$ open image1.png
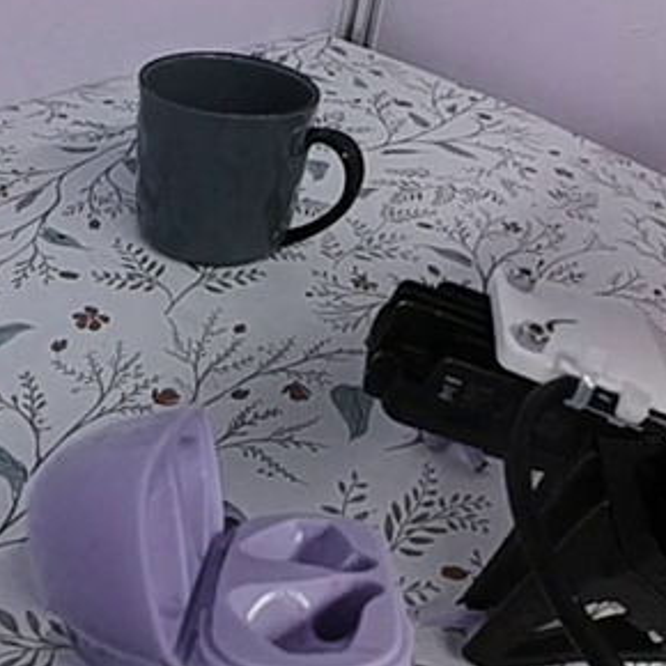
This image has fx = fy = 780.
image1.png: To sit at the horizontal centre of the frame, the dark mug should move right.
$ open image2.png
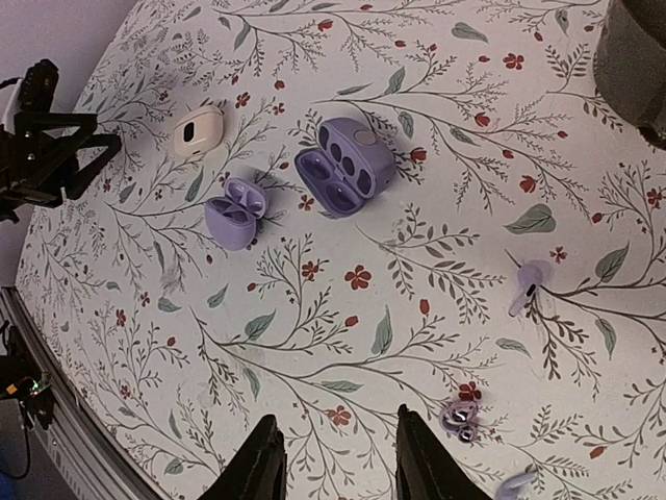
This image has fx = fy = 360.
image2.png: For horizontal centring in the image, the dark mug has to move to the left.
